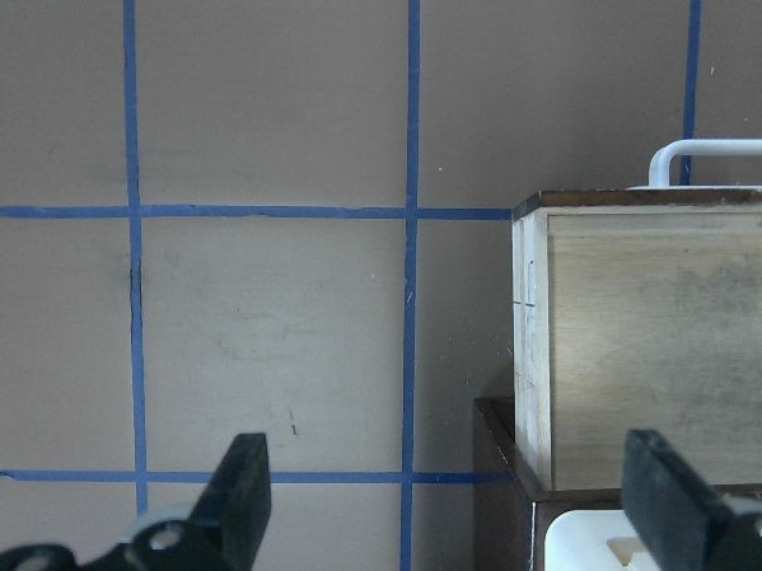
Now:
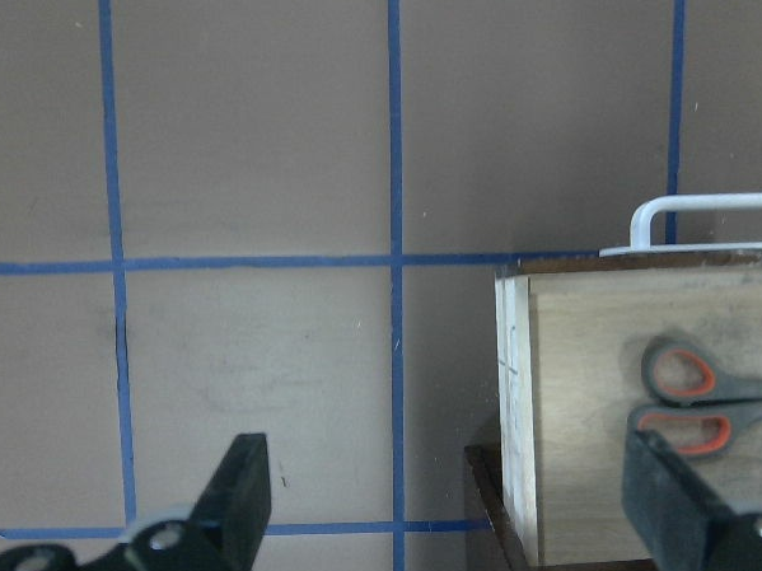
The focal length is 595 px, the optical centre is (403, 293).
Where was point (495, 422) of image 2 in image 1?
[506, 374]
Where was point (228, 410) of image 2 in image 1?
[240, 357]
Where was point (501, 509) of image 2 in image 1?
[514, 446]
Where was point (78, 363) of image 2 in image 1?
[92, 307]
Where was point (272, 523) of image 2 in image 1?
[282, 471]
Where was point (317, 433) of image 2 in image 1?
[328, 382]
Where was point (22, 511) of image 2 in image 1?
[32, 454]
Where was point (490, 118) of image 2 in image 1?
[508, 73]
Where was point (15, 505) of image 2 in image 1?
[26, 448]
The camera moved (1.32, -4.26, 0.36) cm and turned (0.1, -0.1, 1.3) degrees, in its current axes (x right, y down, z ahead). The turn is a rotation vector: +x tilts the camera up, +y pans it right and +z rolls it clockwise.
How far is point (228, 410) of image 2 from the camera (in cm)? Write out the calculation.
Match in image 1: (240, 357)
Lens distortion: small
With the camera's turn undone = (240, 357) rotated by (-0.1, 0.1, -1.3) degrees = (243, 362)
Parallax in y = 362 − 410 = -48 px
Pixels from centre = 362 − 293 = 69 px
Depth = (focal length × move down − pixels from centre × move ahead) / parallax = (595 × (-4.26) − 69 × 0.36) / (-48) = (-2534.7 − 24.84) / (-48) = -2559.54 / (-48) = 53.3 cm
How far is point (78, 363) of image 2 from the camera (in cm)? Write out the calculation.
Match in image 1: (92, 307)
Lens distortion: small
With the camera's turn undone = (92, 307) rotated by (-0.1, 0.1, -1.3) degrees = (94, 315)
Parallax in y = 315 − 363 = -48 px
Pixels from centre = 315 − 293 = 22 px
Depth = (focal length × move down − pixels from centre × move ahead) / parallax = (595 × (-4.26) − 22 × 0.36) / (-48) = (-2534.7 − 7.92) / (-48) = -2542.62 / (-48) = 53.0 cm
